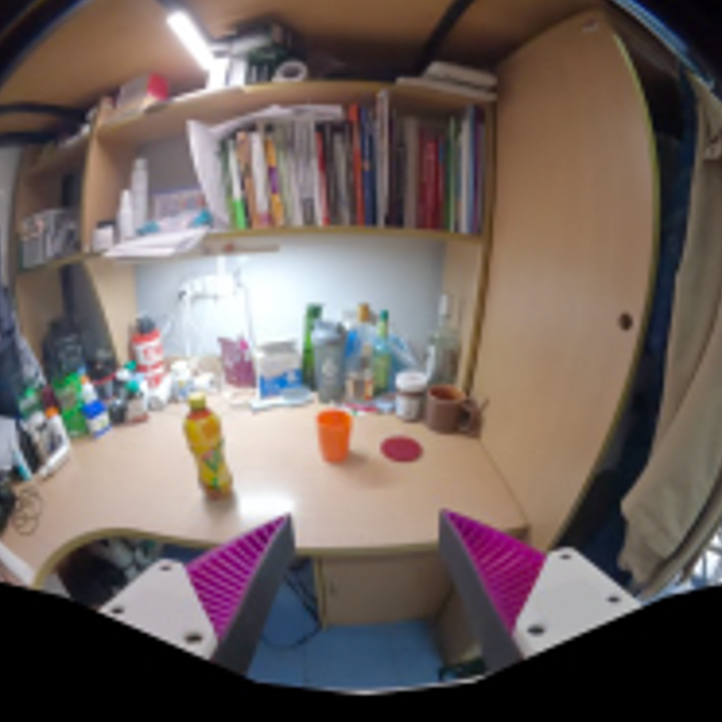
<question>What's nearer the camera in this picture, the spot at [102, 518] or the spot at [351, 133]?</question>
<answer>the spot at [102, 518]</answer>
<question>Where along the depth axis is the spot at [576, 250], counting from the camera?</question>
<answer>17.2 inches</answer>
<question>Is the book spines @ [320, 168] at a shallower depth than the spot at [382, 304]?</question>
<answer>yes</answer>
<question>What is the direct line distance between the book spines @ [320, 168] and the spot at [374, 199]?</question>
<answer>5.6 inches</answer>
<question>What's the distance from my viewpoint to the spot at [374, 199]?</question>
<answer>27.3 inches</answer>
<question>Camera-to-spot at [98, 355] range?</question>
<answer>33.8 inches</answer>
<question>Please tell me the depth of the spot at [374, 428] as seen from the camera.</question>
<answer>32.8 inches</answer>
